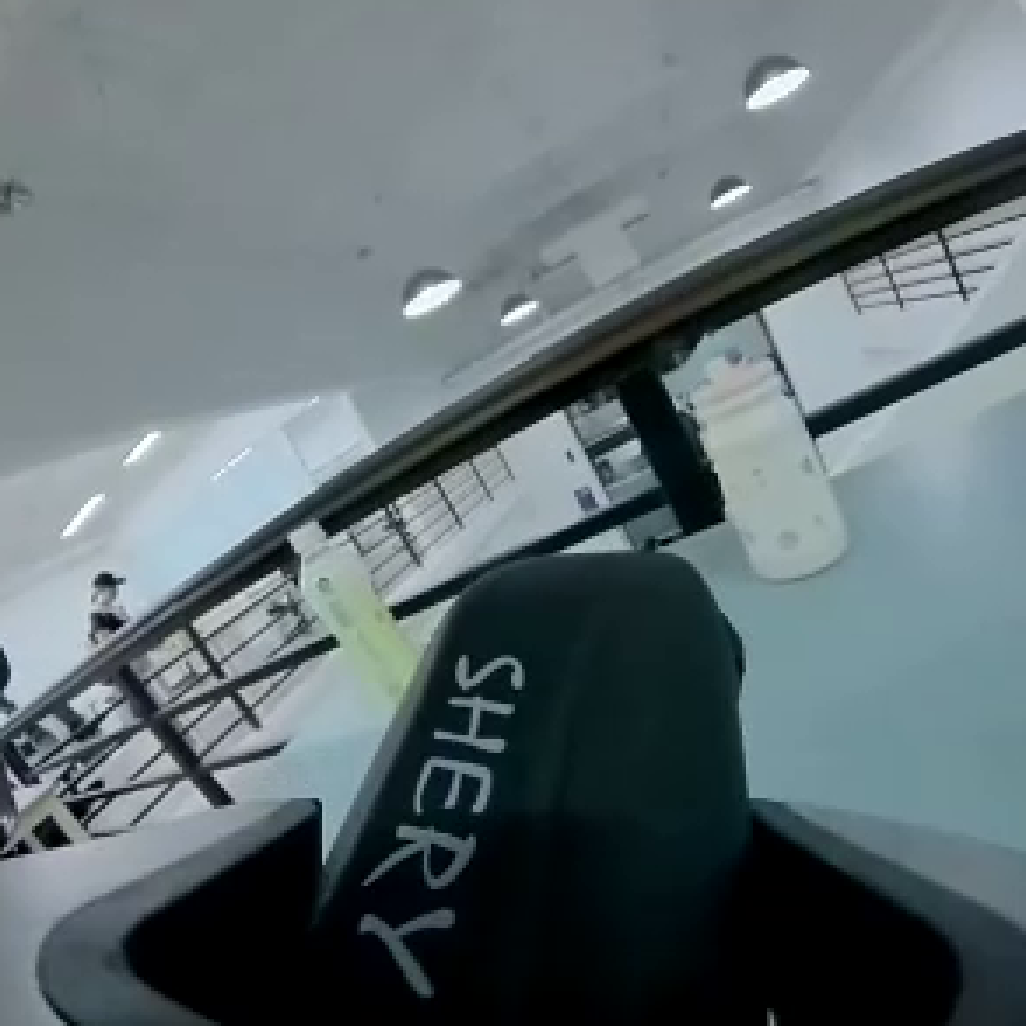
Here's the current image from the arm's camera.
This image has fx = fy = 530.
### Before I do anything, I need to know how wide the white bottle located at [758, 474] is. Measure in inches.
3.0

